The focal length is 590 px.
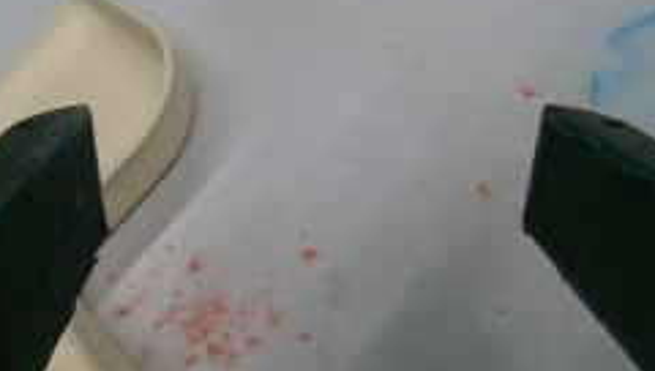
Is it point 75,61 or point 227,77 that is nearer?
point 227,77

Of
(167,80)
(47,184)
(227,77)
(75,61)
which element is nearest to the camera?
(47,184)

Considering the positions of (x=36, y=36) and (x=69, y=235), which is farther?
(x=36, y=36)

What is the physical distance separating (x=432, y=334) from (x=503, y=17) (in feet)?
0.293

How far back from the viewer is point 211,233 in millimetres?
163

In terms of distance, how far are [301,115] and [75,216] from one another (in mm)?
88

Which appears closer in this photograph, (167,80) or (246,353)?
(246,353)

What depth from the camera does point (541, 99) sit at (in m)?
0.153

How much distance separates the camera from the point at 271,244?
15.7cm

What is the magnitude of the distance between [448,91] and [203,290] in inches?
3.33

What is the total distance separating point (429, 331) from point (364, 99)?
0.067 metres

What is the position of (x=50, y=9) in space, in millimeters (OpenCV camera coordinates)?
(-113, -72, 233)

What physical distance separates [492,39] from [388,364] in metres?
0.091

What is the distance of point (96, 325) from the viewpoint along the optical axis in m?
0.155

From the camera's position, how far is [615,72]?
5.91 inches

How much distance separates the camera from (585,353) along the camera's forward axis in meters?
0.125

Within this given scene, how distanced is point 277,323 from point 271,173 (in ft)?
0.140

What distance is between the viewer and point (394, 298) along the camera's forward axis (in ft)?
0.463

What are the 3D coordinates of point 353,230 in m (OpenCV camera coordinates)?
(0.006, 0.011, 0.152)

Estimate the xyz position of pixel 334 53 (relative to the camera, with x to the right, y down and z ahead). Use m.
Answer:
(0.002, -0.040, 0.179)

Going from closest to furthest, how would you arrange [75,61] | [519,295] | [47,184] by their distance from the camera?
[47,184] < [519,295] < [75,61]

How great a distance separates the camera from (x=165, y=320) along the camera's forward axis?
0.155 meters

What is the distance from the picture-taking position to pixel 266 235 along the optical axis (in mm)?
158
